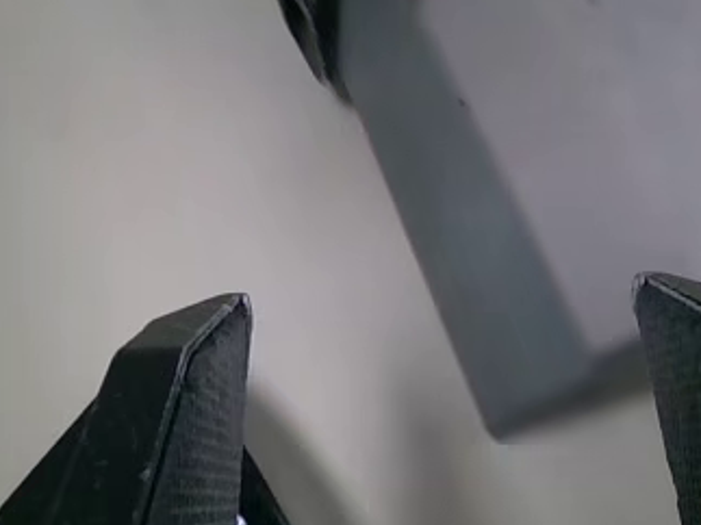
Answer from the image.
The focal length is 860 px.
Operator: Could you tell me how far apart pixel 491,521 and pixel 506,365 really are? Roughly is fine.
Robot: 0.03 m
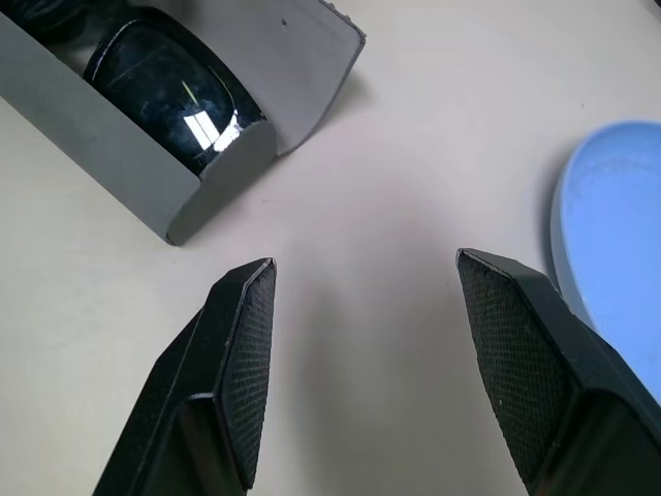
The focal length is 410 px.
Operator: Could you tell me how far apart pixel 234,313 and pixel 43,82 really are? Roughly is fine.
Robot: 0.11 m
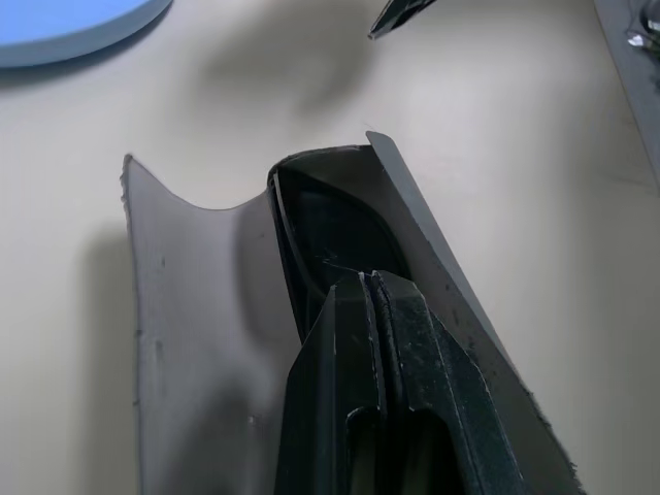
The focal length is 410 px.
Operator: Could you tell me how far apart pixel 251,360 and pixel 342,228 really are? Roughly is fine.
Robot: 0.05 m
